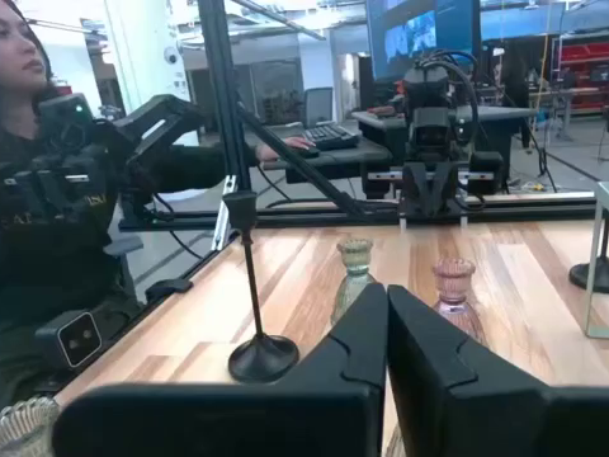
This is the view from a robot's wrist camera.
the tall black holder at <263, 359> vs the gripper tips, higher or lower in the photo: lower
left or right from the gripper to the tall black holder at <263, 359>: left
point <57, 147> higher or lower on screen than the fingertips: higher
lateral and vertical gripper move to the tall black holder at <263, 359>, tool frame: left: 4 in, down: 8 in
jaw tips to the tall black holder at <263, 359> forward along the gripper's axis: 9 in
